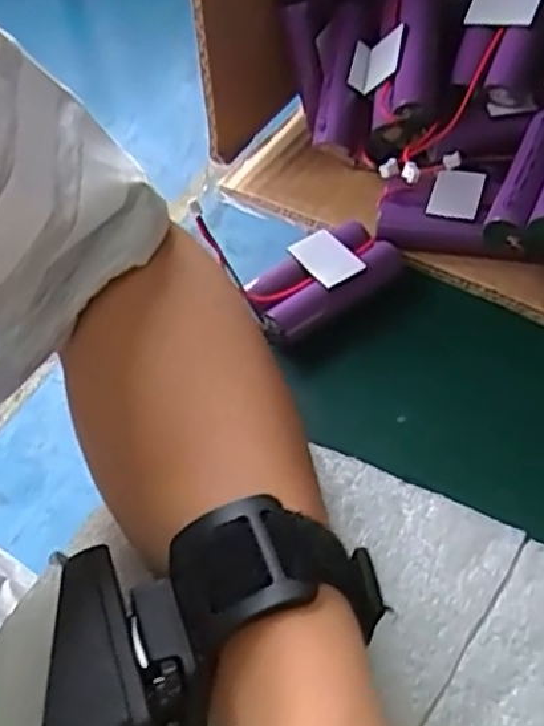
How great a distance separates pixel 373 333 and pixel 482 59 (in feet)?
0.454

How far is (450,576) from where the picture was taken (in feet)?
0.837

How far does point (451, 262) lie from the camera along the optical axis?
0.354 m

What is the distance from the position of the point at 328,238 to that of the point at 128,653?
0.685 feet

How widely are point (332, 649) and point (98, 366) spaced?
0.136 metres

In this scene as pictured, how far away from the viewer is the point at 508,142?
0.360 meters

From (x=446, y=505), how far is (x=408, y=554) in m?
0.025

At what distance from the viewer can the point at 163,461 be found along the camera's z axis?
0.762 feet

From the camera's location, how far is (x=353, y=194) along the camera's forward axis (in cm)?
38.5

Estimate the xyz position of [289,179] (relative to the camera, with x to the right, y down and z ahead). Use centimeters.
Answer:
(0.9, -8.9, 40.4)

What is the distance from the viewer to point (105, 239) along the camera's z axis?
26.3 cm

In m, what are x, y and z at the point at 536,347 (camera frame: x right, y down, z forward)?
(0.111, -0.005, 0.334)

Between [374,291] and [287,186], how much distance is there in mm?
84

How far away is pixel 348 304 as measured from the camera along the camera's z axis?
1.112 ft

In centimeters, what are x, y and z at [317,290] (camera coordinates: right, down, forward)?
(1.9, -2.9, 33.5)

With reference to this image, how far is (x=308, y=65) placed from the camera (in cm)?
39.8

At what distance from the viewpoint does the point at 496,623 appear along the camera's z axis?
24.4 centimetres

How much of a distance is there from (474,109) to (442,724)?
0.258 meters
